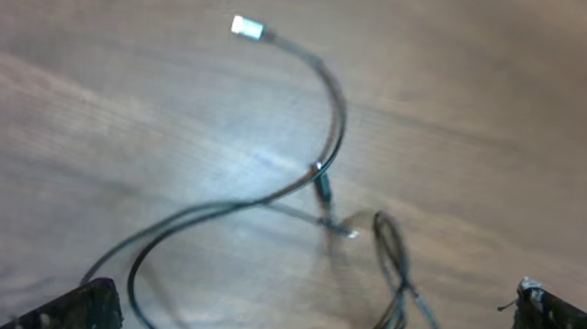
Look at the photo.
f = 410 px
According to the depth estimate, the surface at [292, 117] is 0.413 m from the camera.
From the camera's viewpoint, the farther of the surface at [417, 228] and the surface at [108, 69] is the surface at [417, 228].
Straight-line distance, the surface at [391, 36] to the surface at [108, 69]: 0.293 m.
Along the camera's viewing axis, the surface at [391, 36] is 0.452 m out.
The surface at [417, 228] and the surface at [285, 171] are 0.166 m apart.
